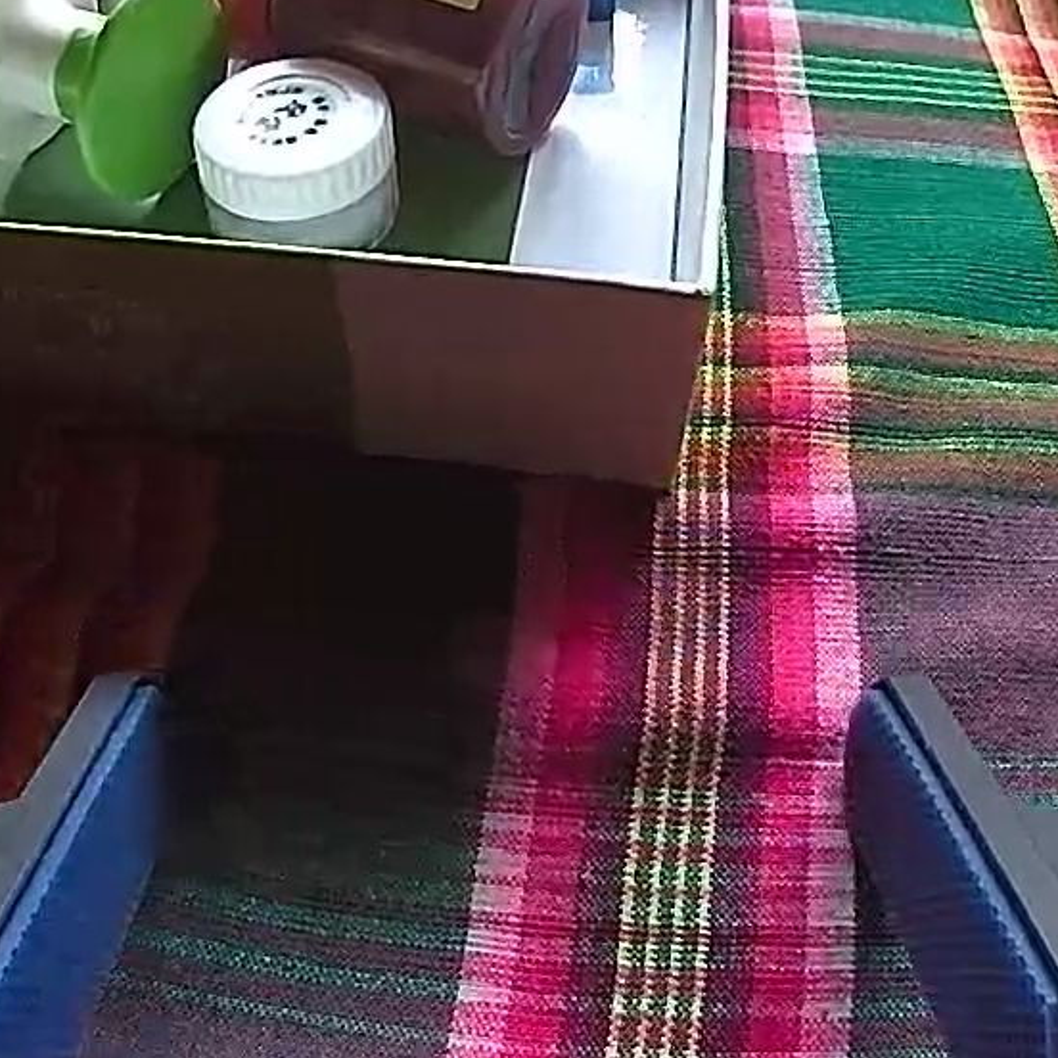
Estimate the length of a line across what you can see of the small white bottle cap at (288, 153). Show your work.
True size ≈ 2.6 cm
Endpoints: (196, 153), (395, 153)
Size in the image = 395 - 196 = 199 px
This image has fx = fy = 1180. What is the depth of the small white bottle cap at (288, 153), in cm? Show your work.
Distance from the camera = focal length · true size / size in the image = 1180 · 2.6 / 199 = 15.4 cm
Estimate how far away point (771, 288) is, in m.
0.162
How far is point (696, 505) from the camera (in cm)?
14.0
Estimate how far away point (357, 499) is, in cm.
14.1
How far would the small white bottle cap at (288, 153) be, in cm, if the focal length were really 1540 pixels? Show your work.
Distance from the camera = focal length · true size / size in the image = 1540 · 2.6 / 199 = 20.1 cm
